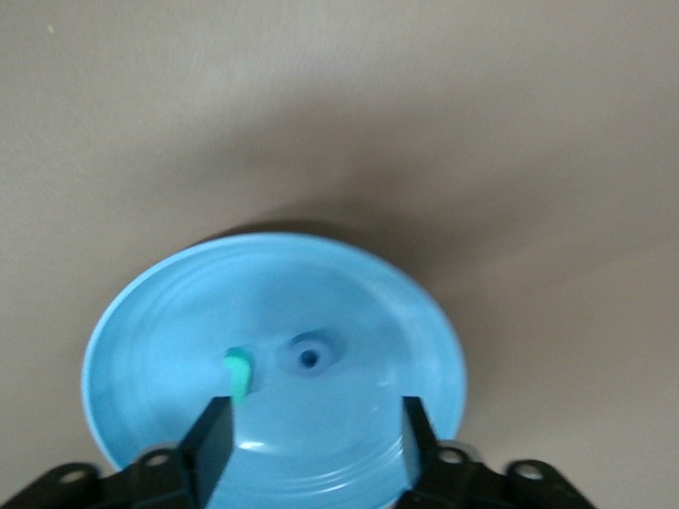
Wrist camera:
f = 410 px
How far back from the lens is the point at [291, 191]?
Answer: Estimated at 0.199 metres.
How far is the point at [316, 93] from me, looking through this camera?
Answer: Close to 0.184 metres.
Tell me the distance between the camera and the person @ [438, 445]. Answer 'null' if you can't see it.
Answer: null
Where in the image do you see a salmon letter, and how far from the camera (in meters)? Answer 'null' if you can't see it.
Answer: null
Does the blue plate @ [139, 319] appear deeper in the image than the point at [434, 463]? Answer 'null' if you can't see it.
Answer: yes
